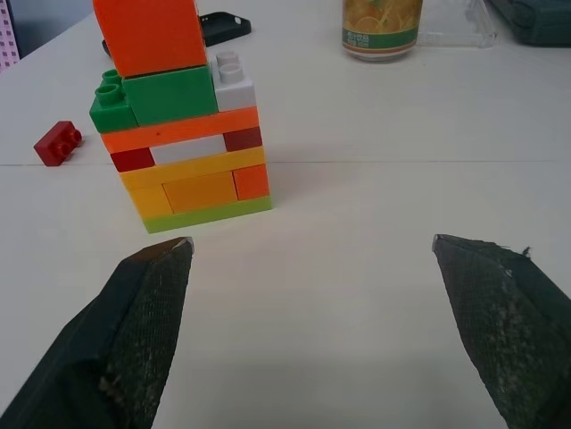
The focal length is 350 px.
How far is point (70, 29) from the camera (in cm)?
51.4
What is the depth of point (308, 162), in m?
0.222
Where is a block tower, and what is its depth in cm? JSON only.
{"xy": [173, 113], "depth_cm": 15.5}
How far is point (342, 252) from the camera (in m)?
0.169
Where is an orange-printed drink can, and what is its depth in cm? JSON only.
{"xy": [379, 27], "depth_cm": 29.5}
